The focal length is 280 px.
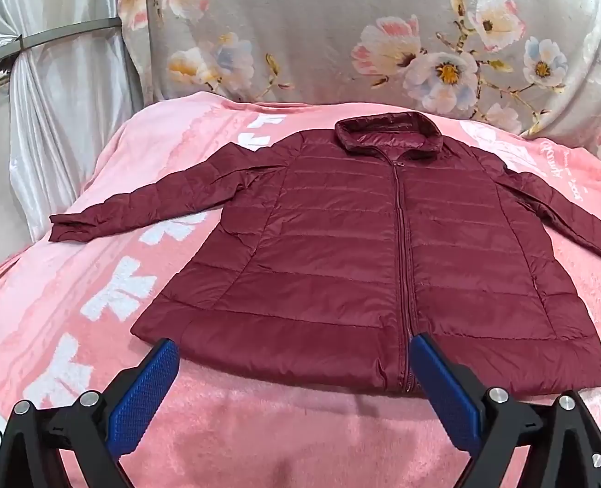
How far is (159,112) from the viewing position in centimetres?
67.7

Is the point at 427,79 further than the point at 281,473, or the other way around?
the point at 427,79

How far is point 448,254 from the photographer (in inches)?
11.73

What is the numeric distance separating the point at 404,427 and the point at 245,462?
129mm

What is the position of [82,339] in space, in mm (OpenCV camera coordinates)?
(-264, 114, 255)

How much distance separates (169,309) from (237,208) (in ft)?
0.631

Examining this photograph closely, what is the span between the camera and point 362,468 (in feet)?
0.526

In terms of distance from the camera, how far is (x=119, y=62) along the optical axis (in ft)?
1.890

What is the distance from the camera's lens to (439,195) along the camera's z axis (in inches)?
16.11

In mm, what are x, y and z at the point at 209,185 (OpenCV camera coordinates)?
(-156, -101, 462)

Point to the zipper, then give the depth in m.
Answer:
[398,250], 0.315 m

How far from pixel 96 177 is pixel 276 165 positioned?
490 millimetres

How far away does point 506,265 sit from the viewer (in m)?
0.277

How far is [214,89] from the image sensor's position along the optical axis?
0.751 meters

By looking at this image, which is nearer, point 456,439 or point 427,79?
point 456,439

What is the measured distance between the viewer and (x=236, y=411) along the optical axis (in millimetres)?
203

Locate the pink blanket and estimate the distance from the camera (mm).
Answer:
(246, 439), 184 mm

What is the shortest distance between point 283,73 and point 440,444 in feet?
2.731

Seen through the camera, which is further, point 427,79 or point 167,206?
point 427,79
